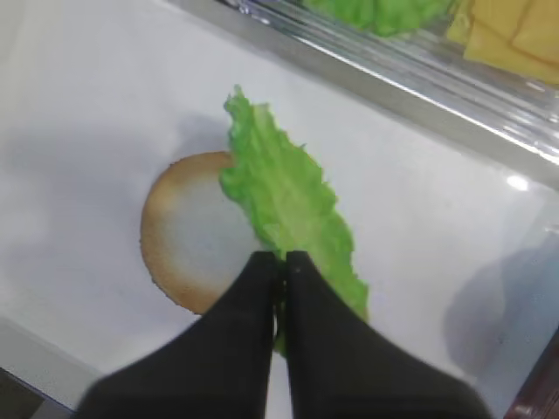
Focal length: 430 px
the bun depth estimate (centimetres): 24.7
